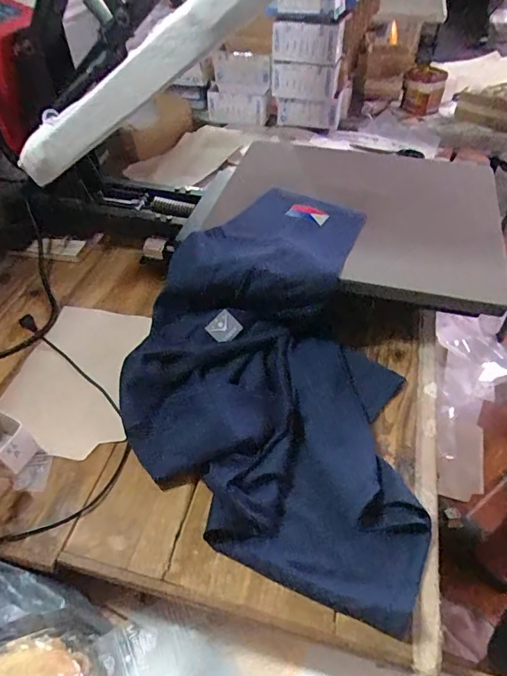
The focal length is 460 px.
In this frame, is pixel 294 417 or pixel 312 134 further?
pixel 312 134

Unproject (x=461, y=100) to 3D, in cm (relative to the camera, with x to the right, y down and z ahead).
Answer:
(55.4, -63.4, 122.8)

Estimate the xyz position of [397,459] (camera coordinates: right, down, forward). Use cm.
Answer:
(18.5, 15.6, 59.1)

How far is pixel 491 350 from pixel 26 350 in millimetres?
1520

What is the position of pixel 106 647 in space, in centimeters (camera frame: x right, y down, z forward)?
(-16.6, 34.9, 51.9)

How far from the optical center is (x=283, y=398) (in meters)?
0.63

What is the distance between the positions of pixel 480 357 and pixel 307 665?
1.37 m

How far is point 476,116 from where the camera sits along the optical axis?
1.18 m

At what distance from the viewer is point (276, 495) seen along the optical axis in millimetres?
532

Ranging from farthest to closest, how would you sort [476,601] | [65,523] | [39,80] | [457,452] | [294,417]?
[457,452], [476,601], [39,80], [294,417], [65,523]

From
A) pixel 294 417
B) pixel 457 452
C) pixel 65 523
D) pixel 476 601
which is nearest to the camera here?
pixel 65 523

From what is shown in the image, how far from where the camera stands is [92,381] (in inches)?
27.27

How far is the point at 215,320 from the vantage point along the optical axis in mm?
688

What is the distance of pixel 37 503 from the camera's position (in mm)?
554

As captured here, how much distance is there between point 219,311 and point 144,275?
208 mm

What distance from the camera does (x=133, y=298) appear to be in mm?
795

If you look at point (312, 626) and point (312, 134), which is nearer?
point (312, 626)

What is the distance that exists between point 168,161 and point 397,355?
741mm

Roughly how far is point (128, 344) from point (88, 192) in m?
0.34

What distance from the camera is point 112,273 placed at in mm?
847

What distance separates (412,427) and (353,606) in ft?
0.79

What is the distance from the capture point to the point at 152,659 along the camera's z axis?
495mm

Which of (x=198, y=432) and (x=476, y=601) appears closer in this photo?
(x=198, y=432)
